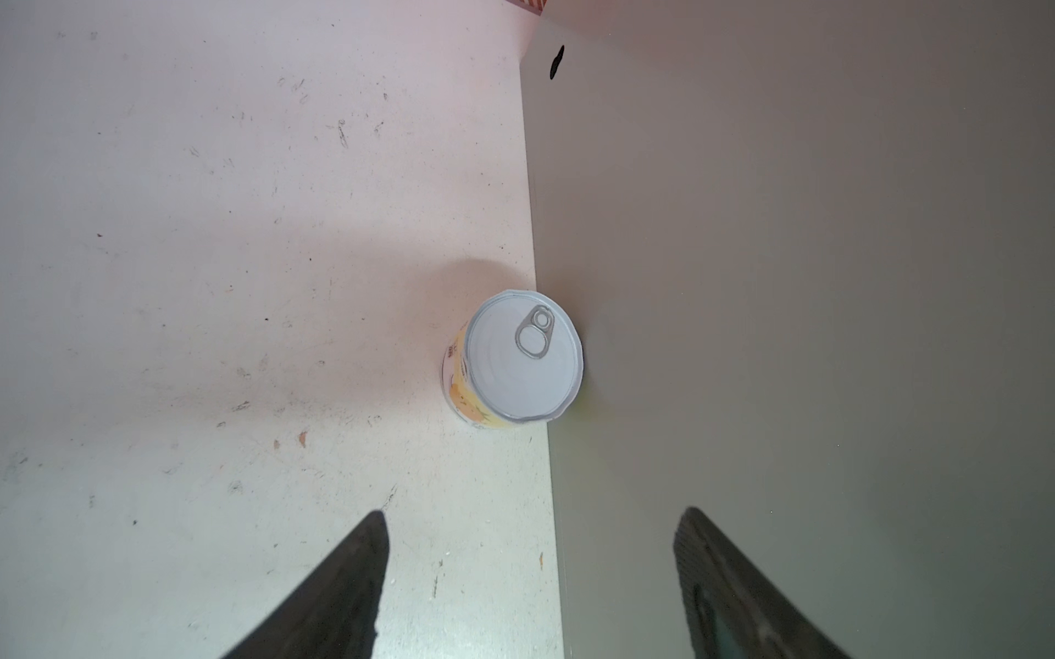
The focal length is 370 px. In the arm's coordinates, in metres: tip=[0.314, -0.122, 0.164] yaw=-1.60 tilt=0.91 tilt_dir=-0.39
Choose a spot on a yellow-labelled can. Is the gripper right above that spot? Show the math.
Yellow-labelled can: pixel (522, 360)
Where the gripper would land: (423, 502)
Gap right in the image ~ 0.039 m
Gap up in the image ~ 0.071 m
Image right, in the arm's axes = (cos(yaw), sin(yaw)) = (cos(-1.60), sin(-1.60)) = (-0.029, -1.000)
Image up, in the arm's axes = (-sin(yaw), cos(yaw)) = (1.000, -0.029)
Move = gap right * image right + gap up * image up = 0.039 * (-0.029, -1.000) + 0.071 * (1.000, -0.029) = (0.070, -0.041) m
Goal = tip + move = (0.314, -0.122) + (0.070, -0.041) = (0.384, -0.163) m
Length of the move = sqrt(0.070**2 + (-0.041)**2) = 0.081 m
Lined up (within 0.02 m)? 0.081 >= 0.02, so no
